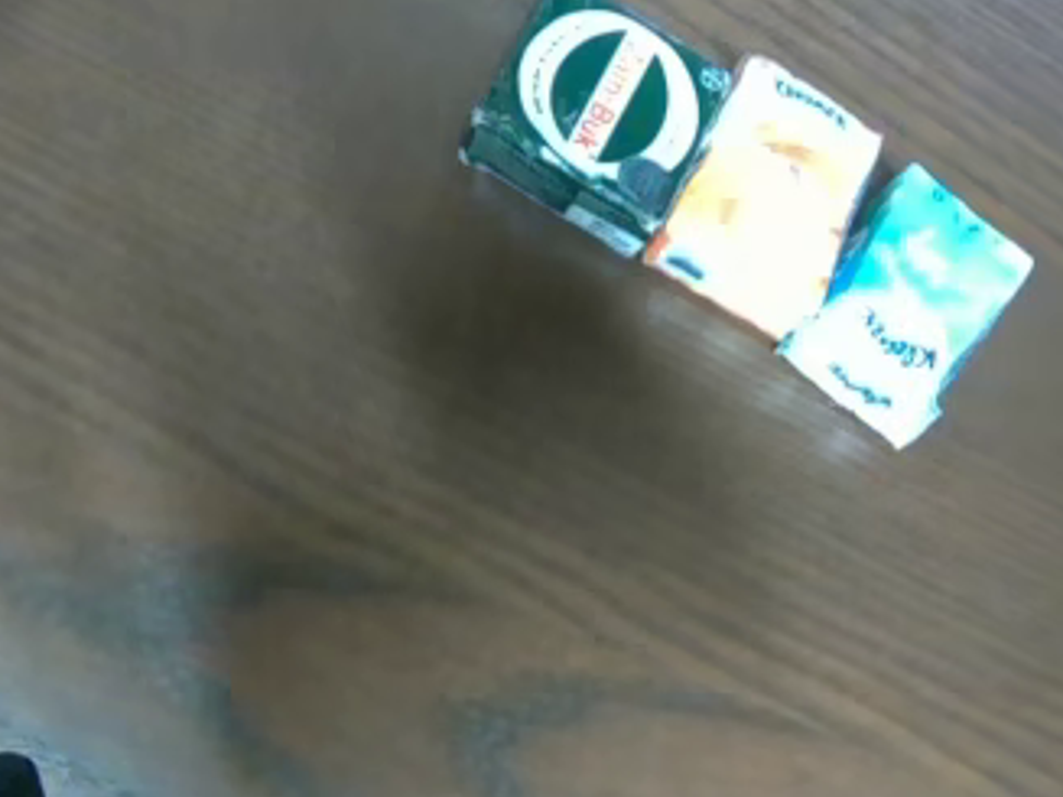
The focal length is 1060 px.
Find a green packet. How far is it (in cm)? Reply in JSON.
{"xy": [603, 99], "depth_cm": 30.7}
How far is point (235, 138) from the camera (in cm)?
29.8
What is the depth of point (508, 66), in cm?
30.3
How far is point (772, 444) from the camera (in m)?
0.326
